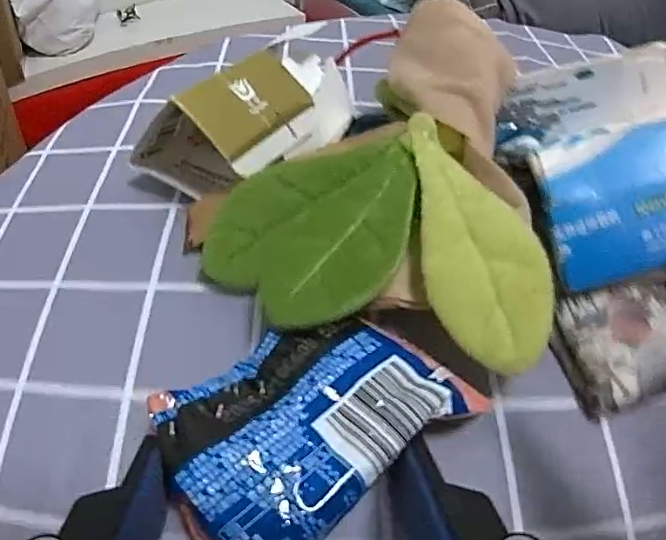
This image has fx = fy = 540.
Is the blue snack wrapper near x=299, y=443 located more distant from the camera compared to the spot near x=622, y=200? (yes/no)
No
Tell me how far into the scene the green leaf plush near x=361, y=243 sits, measured from the camera. (Unit: inches) Roughly is fine.
5in
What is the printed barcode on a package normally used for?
A barcode is normally scanned to identify a product, for example at a shop checkout.
Figure out the depth difference between the gold-brown carton near x=239, y=112 and the closer grey checked cloth near x=30, y=356
(Unit: inches) Roughly is fine.
1in
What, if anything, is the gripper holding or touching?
The gripper appears to be holding a crinkled blue and black packet with a barcode.
Could you figure out which of point x=63, y=114 and point x=596, y=258 is farther away?
Point x=63, y=114
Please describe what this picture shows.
A gripper is positioned over a grey cloth with a white grid pattern, on which lie a blue packet with a barcode, a plush item with green leaves, an open carton and several other packages.
